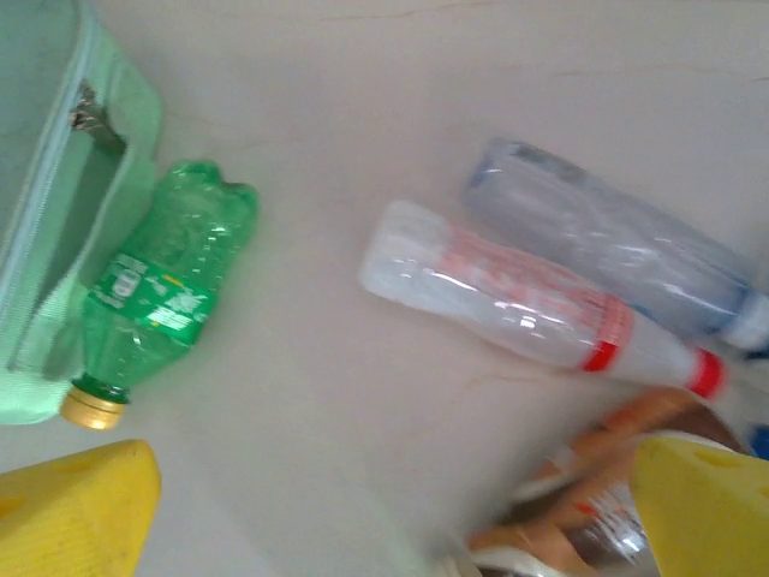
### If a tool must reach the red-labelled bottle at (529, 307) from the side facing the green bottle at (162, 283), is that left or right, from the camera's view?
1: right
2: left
2

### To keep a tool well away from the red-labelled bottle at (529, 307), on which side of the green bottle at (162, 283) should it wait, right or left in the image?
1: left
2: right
1

